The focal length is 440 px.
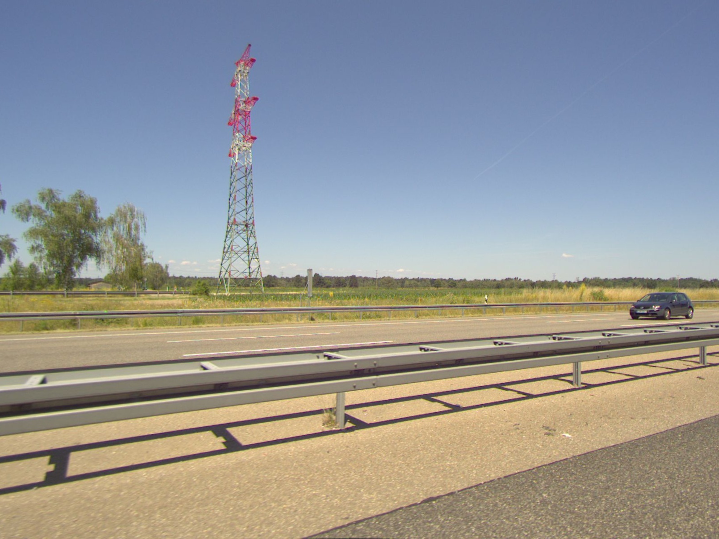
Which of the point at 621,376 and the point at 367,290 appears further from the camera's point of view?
the point at 367,290

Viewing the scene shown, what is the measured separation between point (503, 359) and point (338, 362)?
7.60 ft

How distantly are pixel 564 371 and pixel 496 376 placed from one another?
4.54 ft

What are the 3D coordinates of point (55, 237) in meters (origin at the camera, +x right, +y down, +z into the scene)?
(-27.94, -2.81, 40.32)

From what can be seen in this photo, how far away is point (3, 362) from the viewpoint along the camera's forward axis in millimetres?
8641

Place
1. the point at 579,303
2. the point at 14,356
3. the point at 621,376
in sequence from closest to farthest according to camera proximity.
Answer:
the point at 621,376, the point at 14,356, the point at 579,303

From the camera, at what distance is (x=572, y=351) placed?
238 inches

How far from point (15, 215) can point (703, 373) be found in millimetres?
49728

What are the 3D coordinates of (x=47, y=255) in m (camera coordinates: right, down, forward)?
(-29.17, -1.21, 40.99)

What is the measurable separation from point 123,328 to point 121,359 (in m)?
10.0

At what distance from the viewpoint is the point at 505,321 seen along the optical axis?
791 inches

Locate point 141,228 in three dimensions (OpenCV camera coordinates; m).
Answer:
(-26.42, -4.75, 53.30)

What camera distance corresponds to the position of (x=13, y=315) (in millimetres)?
17224

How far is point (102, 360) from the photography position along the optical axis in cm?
920

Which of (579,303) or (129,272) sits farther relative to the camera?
(129,272)

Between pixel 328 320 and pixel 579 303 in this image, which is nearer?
pixel 328 320

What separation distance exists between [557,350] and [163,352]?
27.4 ft

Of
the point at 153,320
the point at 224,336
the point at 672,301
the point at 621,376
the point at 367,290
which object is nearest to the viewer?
the point at 621,376

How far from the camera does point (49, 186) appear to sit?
41.7m

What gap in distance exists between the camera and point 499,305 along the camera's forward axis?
1357 inches

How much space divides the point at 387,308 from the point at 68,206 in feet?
106

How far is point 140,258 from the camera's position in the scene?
175 ft

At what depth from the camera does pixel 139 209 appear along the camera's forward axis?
177 feet
